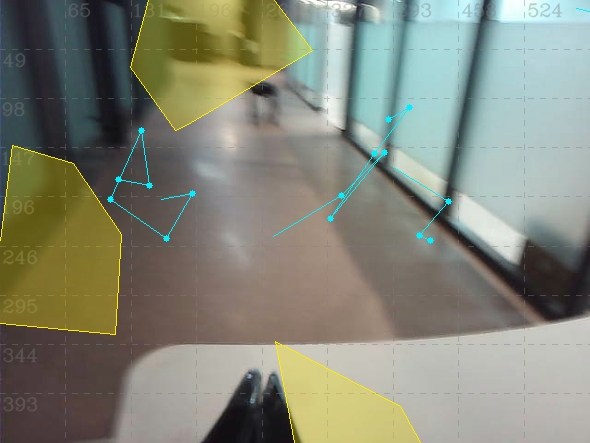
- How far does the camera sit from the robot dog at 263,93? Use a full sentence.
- The camera's distance to the robot dog at 263,93 comes out to 18.5 ft.
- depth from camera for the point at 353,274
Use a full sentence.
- From where the picture was taken, the point at 353,274 is about 6.9 ft away.
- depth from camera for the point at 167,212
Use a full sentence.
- The picture puts the point at 167,212 at a depth of 8.7 ft.
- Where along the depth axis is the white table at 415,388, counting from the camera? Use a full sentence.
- In camera coordinates, the white table at 415,388 has a depth of 1.4 ft.
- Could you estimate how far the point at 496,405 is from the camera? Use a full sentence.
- Seen from the camera, the point at 496,405 lies at a depth of 1.3 ft.
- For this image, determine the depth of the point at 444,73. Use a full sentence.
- The depth of the point at 444,73 is 9.1 ft.
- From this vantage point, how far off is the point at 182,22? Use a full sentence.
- The depth of the point at 182,22 is 23.6 ft.
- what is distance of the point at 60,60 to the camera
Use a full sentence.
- The depth of the point at 60,60 is 8.9 ft.
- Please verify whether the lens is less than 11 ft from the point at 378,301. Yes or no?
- yes
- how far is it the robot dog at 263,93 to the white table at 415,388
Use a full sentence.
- The vector from the robot dog at 263,93 to the white table at 415,388 has a length of 18.3 ft.
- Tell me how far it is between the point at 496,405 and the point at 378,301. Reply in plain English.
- Straight-line distance, the point at 496,405 to the point at 378,301: 4.9 ft.
